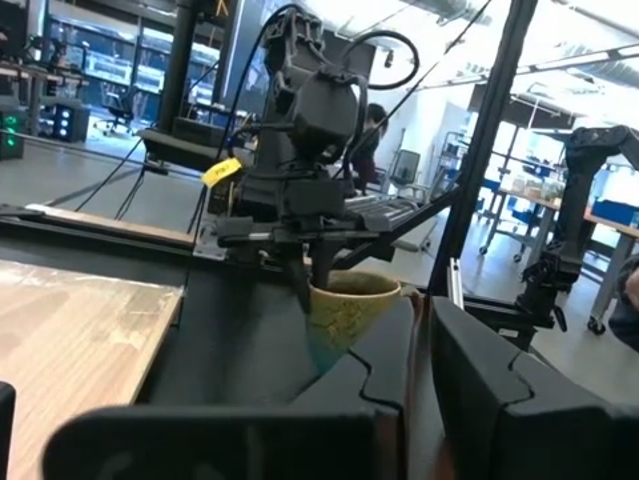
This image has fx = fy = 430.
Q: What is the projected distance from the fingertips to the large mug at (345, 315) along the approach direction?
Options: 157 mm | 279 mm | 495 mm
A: 279 mm
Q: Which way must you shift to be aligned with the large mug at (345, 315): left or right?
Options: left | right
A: left
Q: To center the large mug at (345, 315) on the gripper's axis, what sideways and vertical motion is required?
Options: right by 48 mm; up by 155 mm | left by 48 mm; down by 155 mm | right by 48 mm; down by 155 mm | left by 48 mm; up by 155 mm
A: left by 48 mm; down by 155 mm
